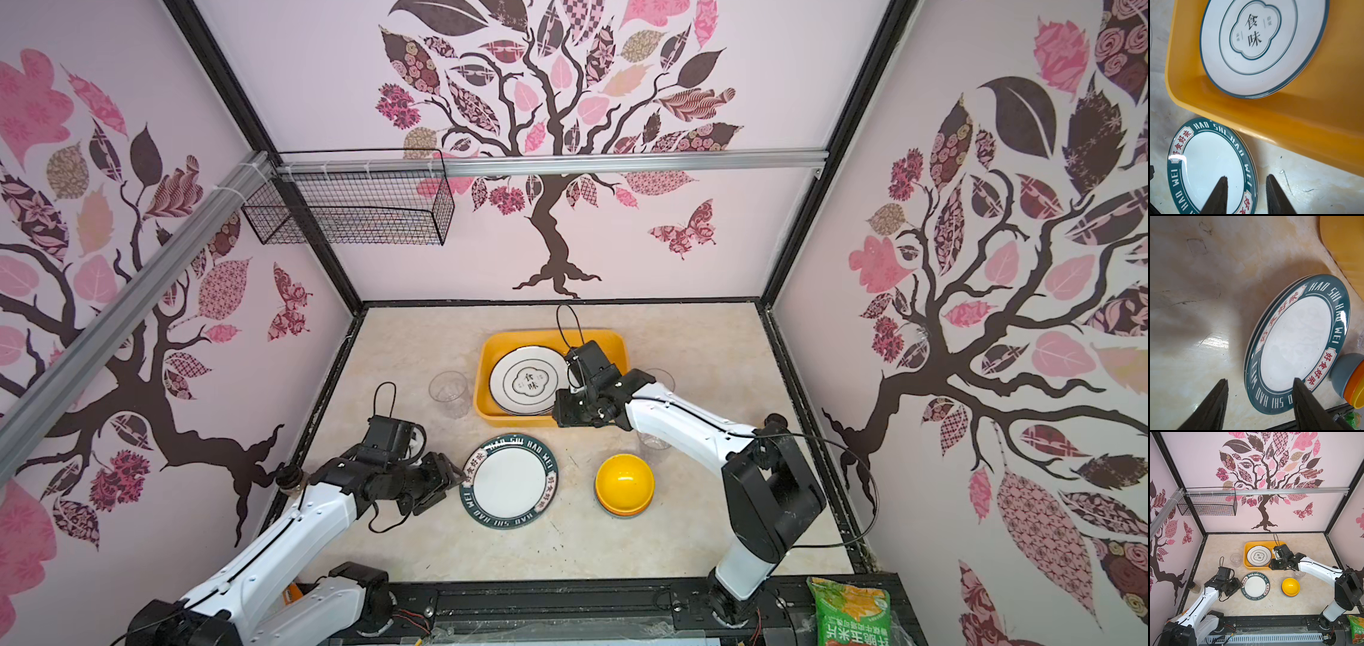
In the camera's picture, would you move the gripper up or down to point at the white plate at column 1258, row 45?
up

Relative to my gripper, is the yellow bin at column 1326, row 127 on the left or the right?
right

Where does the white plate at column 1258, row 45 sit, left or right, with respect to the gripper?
right

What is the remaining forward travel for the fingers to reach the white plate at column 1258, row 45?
about 0.149 meters

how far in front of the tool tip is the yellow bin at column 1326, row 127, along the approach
about 0.079 meters

